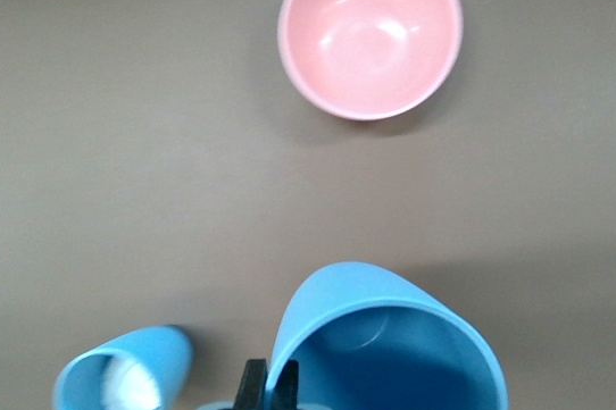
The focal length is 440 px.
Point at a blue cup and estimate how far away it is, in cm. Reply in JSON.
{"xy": [126, 379], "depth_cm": 36.6}
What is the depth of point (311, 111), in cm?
39.3
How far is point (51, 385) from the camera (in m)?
0.432
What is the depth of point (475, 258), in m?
0.392
